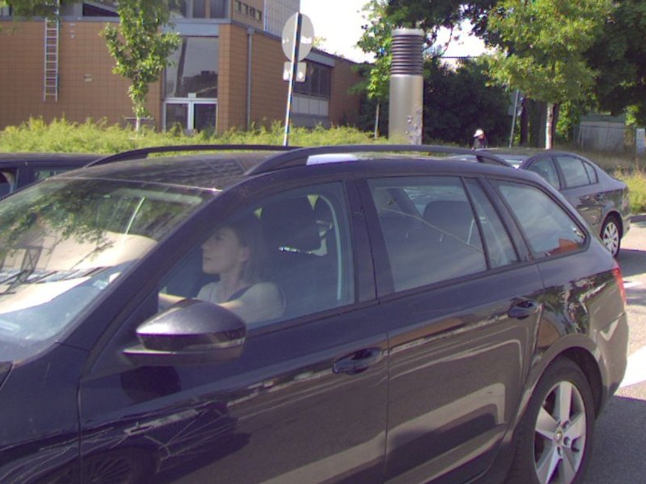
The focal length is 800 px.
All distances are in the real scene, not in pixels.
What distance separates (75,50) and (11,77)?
2638mm

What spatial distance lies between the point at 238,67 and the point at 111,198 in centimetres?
2537

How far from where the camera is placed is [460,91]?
149 feet

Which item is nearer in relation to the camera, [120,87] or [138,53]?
[138,53]

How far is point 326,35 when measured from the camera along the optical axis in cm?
7530

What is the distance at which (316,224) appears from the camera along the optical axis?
435cm

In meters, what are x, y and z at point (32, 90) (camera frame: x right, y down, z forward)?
(-10.51, -5.24, 27.64)

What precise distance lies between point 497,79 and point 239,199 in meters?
14.6

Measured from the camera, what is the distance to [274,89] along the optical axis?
30.5 m

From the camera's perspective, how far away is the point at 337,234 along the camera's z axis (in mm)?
4168

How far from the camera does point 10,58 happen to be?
2762 cm

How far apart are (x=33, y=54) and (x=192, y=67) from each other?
19.5 feet

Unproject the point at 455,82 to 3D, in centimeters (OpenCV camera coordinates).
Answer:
(744, -883, 4535)

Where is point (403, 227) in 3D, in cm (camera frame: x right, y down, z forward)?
(36, -7, 368)

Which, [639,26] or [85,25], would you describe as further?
[639,26]

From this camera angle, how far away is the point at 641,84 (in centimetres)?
3903

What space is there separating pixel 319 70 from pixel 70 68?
12772mm

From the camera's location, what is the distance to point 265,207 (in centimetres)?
273

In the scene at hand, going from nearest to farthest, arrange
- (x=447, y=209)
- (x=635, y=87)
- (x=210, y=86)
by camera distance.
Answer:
(x=447, y=209), (x=210, y=86), (x=635, y=87)

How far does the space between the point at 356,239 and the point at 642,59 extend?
37.0 metres

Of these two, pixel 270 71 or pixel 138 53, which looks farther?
pixel 270 71

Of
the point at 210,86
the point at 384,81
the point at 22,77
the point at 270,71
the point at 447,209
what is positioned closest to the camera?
the point at 447,209

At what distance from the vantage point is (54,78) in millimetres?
27420
